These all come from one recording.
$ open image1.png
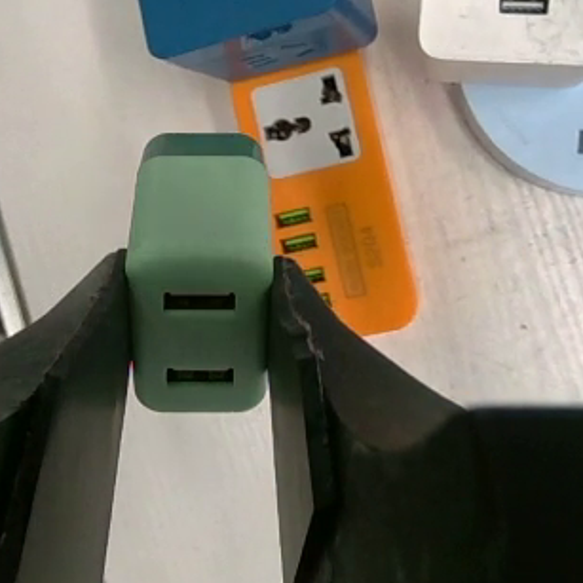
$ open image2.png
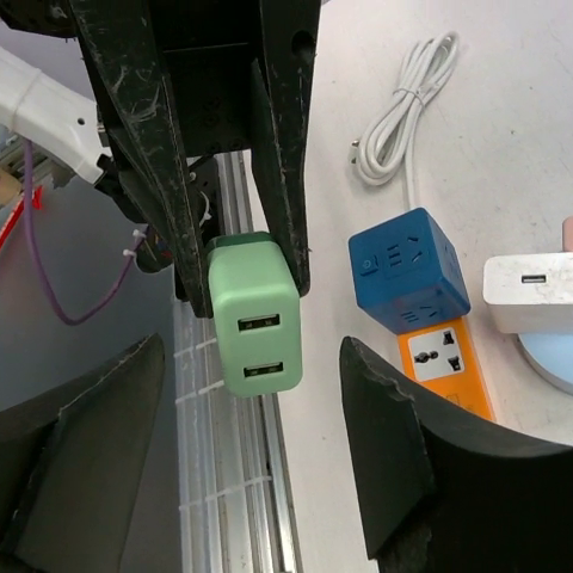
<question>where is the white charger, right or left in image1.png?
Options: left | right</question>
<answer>right</answer>
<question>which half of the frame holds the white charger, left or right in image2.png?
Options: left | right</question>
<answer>right</answer>
